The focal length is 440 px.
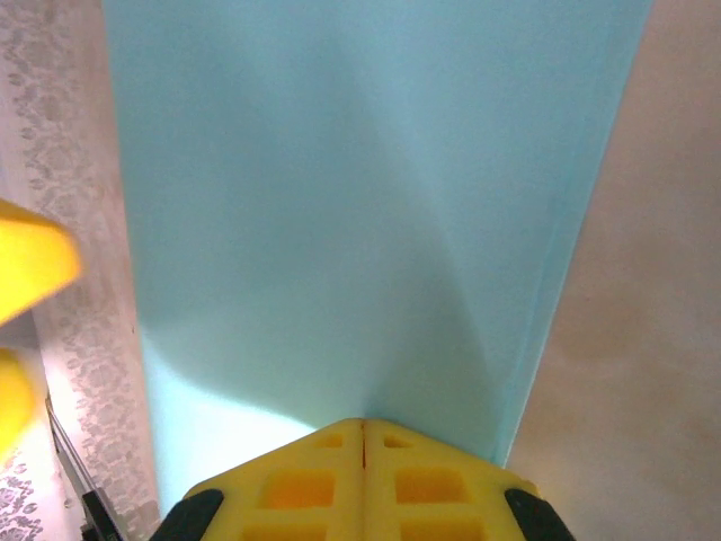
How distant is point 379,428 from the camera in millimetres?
84

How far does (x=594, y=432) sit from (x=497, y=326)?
0.063 ft

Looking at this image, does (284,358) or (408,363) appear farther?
(284,358)

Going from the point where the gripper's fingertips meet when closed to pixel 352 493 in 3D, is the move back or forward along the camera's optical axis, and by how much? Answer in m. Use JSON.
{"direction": "back", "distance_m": 0.030}

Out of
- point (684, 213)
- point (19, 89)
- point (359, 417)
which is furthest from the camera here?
point (19, 89)

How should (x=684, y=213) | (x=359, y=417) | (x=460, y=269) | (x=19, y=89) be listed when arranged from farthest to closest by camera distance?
1. (x=19, y=89)
2. (x=359, y=417)
3. (x=460, y=269)
4. (x=684, y=213)

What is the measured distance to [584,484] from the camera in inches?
2.47

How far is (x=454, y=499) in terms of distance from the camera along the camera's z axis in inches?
2.76

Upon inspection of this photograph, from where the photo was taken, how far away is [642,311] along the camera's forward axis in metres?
0.053

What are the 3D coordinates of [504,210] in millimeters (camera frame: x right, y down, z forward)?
(20, -9, 62)

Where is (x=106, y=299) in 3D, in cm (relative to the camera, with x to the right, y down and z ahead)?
(-14.1, 1.3, 24.4)

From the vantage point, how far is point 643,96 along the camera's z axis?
4.9 cm

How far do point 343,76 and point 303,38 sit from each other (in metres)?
0.012

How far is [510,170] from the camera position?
6.1 cm

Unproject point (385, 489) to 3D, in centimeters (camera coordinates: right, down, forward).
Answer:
(0.4, 3.1, 6.4)

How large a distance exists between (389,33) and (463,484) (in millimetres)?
70

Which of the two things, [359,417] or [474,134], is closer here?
[474,134]

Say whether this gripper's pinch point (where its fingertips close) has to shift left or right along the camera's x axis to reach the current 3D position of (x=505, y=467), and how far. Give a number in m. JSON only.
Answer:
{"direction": "right", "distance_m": 0.023}

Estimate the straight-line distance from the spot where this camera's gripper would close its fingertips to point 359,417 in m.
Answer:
0.005

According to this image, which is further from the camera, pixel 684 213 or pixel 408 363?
pixel 408 363

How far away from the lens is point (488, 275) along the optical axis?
0.218ft

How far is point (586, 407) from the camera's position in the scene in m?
0.060

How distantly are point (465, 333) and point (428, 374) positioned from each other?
1.2 cm

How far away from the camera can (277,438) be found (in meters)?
0.120

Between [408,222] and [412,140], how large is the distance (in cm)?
1.3

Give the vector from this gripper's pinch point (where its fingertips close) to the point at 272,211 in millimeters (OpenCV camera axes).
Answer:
(-20, -50, 6)

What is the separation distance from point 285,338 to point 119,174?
12.9 centimetres
